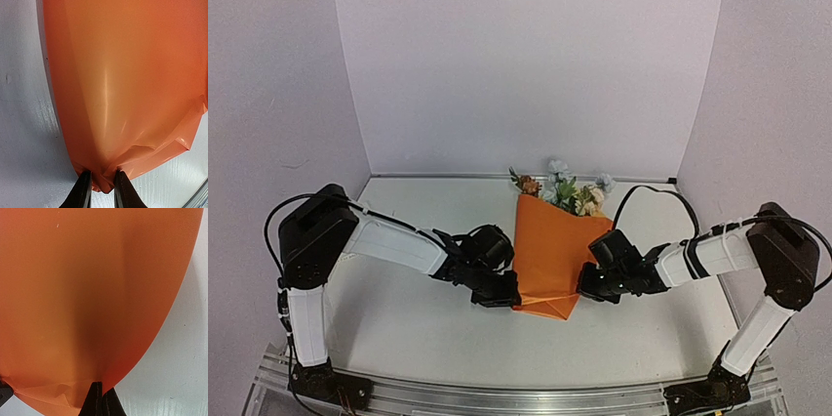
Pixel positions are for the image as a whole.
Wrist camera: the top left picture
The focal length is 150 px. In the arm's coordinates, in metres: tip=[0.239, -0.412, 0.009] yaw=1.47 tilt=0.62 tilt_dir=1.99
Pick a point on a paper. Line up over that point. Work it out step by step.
Paper: pixel (143, 78)
Where the gripper would land: (105, 176)
Gap right in the image ≈ 0.034 m
Gap up in the image ≈ 0.066 m
Image right, in the arm's axes = (cos(yaw), sin(yaw)) = (cos(1.47), sin(1.47)) = (0.101, 0.995)
Image up, in the arm's axes = (-sin(yaw), cos(yaw)) = (-0.995, 0.101)
Move = gap right · image right + gap up · image up = 0.034 · (0.101, 0.995) + 0.066 · (-0.995, 0.101) = (-0.062, 0.040) m
Target = tip + move = (0.239, -0.412) + (-0.062, 0.040) = (0.177, -0.372) m
Distance to move = √((-0.062)² + 0.040²) = 0.074 m
Lined up already (within 0.02 m)? 0.074 ≥ 0.02, so no
